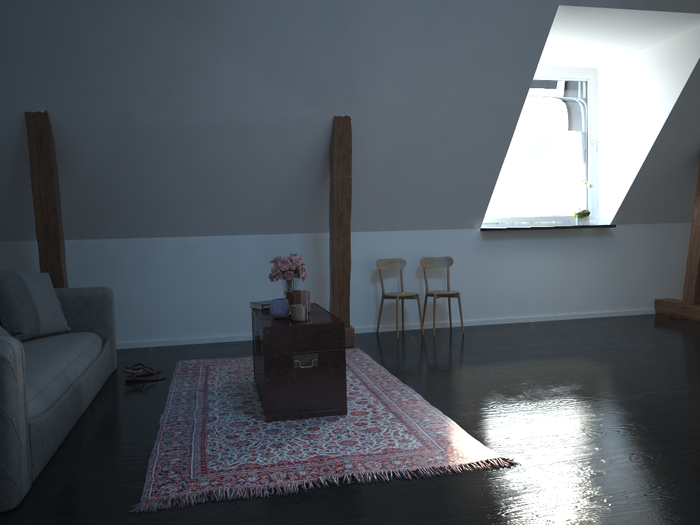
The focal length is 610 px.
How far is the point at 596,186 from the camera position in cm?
641

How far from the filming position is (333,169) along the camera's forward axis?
4.85 m

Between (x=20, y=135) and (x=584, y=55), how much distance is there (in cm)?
499

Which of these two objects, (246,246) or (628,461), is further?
(246,246)

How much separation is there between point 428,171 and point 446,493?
354cm

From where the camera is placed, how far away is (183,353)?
16.2ft

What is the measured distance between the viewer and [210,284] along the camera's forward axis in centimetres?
538

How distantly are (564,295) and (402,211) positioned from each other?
6.46 ft

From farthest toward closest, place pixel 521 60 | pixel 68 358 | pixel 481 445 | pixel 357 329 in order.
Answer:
pixel 357 329
pixel 521 60
pixel 68 358
pixel 481 445

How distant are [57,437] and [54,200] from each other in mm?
2263

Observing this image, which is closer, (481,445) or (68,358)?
(481,445)

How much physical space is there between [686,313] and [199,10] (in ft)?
17.1

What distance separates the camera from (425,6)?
4.29 meters

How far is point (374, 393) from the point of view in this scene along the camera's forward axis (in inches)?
140

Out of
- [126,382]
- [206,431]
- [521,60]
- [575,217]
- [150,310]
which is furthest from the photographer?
[575,217]

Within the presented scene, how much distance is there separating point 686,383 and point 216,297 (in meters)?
3.68

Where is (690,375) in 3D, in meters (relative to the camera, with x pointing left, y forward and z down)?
(-2.13, 3.79, 0.71)

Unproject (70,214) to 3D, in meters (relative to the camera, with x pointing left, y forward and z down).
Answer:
(2.27, 4.93, -0.39)

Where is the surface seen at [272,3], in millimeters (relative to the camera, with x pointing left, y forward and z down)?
(522, 4080, -1746)

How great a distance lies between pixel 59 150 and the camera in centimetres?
453

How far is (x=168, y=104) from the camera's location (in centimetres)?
444

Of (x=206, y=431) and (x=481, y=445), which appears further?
(x=206, y=431)

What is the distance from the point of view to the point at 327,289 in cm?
562
